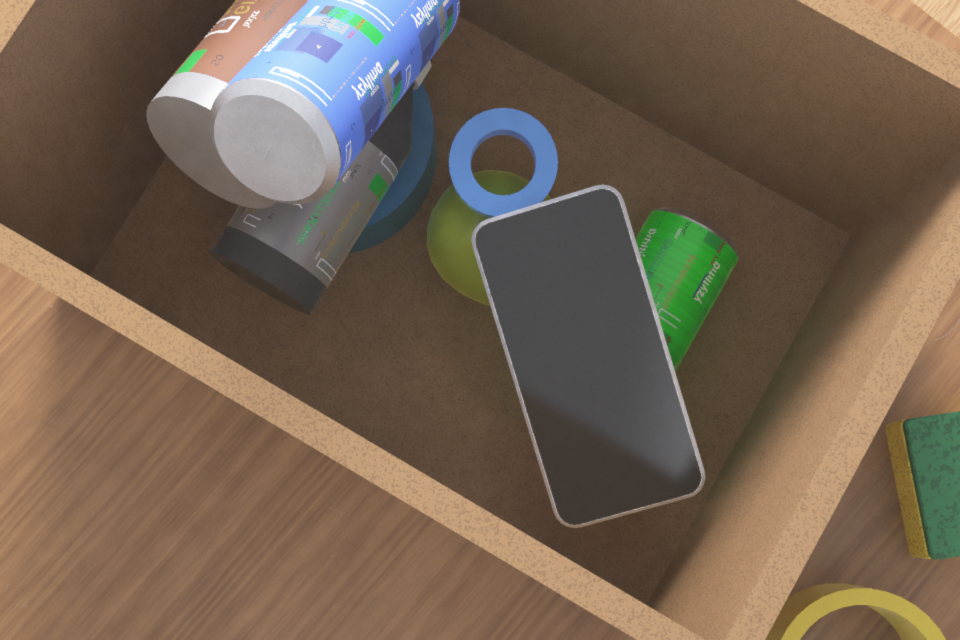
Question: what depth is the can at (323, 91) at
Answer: Maybe 45.9 centimetres.

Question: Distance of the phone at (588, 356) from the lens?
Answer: Around 61.5 centimetres.

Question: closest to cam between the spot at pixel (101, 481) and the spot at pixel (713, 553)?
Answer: The closer one is the spot at pixel (713, 553).

